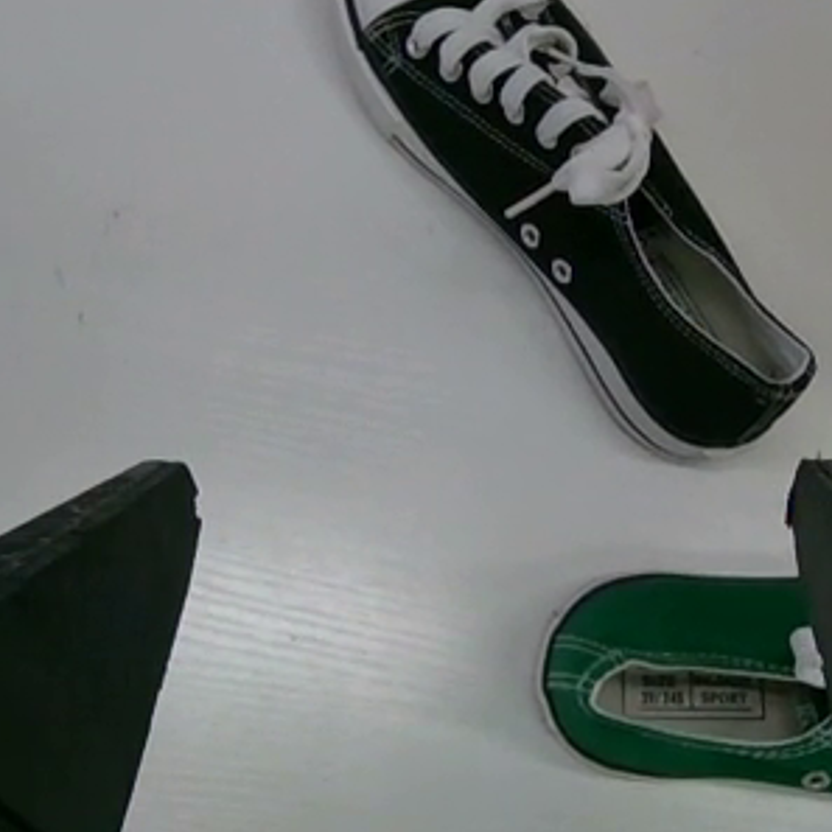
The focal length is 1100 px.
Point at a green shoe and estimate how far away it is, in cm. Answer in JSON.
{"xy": [673, 673], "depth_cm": 32.3}
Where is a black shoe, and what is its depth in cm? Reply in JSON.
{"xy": [486, 79], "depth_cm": 37.6}
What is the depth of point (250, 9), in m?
0.45
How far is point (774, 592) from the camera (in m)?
0.36
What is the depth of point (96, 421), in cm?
38.8
